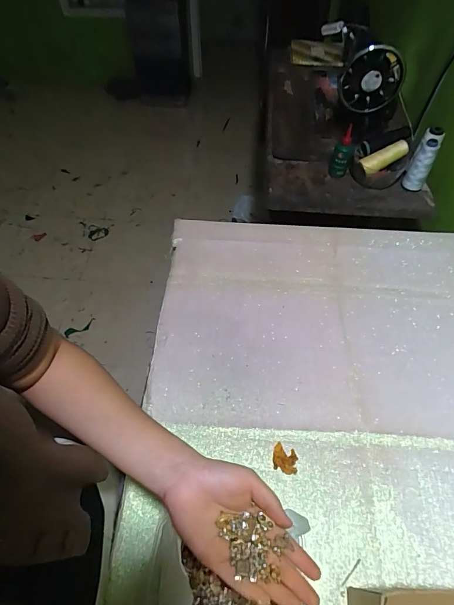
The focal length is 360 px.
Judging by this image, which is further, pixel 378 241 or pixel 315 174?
pixel 315 174

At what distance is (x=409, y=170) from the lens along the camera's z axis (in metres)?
0.781

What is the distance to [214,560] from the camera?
1.012 ft

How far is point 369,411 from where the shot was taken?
0.538m

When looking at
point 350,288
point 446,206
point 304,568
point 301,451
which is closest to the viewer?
point 304,568

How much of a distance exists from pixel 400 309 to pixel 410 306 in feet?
0.070

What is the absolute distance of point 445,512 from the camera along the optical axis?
0.456 meters

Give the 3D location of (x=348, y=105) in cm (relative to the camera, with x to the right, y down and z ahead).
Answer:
(28.4, -46.3, 83.9)

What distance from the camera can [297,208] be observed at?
2.686 ft

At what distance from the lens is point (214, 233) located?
751mm

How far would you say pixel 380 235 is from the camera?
2.395 feet

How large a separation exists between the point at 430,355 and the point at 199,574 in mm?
465

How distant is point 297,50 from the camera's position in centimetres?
120.5

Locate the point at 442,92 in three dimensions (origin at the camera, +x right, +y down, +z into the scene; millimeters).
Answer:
(486, -472, 805)

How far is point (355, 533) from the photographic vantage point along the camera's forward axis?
44.5 cm

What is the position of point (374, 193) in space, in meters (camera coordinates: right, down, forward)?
(0.336, -0.248, 0.813)

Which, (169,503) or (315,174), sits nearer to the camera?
(169,503)

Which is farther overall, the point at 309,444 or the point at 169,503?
the point at 309,444

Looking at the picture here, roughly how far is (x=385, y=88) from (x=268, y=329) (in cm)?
60.2

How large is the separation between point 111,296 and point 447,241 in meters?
1.224

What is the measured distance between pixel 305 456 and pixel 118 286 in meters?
1.232

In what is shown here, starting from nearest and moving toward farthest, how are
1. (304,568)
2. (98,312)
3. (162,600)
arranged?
(304,568) < (162,600) < (98,312)

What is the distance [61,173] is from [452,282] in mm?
2064
